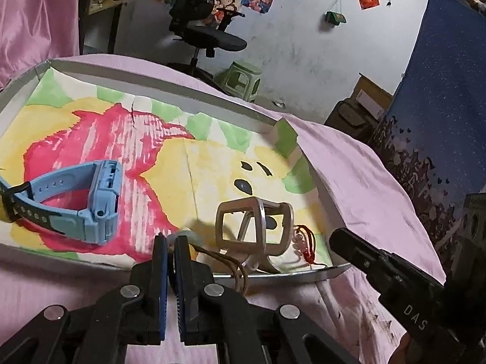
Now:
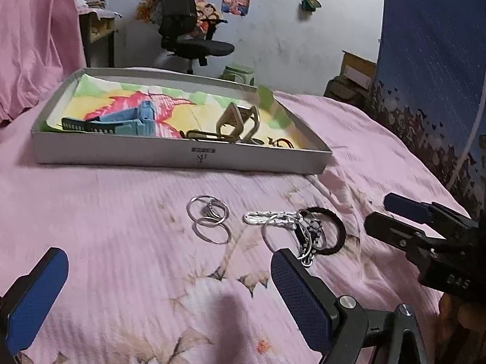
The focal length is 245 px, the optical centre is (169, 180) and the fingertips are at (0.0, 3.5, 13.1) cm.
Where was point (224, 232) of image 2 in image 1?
out of view
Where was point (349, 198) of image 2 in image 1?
[358, 327]
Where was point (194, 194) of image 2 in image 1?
[159, 362]
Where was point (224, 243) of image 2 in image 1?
out of view
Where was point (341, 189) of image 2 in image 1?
[352, 311]
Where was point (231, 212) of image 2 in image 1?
out of view
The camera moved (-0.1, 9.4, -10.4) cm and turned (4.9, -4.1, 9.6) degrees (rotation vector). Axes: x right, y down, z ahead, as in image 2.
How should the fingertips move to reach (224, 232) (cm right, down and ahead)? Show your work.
Same point in image 1: out of view, so can't triangulate
Depth: about 17.4 cm
Right of the camera = (x - centre x) * depth / focal length = (224 - 169) * 17.4 / 245 = 3.9 cm
Down from the camera = (y - centre y) * depth / focal length = (232 - 180) * 17.4 / 245 = 3.7 cm
From the fingertips = (right, down, depth) - fingertips = (3.9, 3.7, 17.4) - (0.0, 3.5, 13.1) = (3.9, 0.2, 4.3) cm
Is that point where the fingertips would close? no
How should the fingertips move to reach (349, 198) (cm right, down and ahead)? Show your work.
Same point in image 1: (358, 327)
Lens distortion: too large to triangulate
Depth: about 22.0 cm
Right of the camera: about 20.2 cm
Down from the camera: about 2.0 cm
From the fingertips = (right, down, depth) - fingertips = (20.2, 2.0, 22.0) - (0.0, 3.5, 13.1) = (20.2, -1.5, 8.9) cm
Is that point where the fingertips would close? no
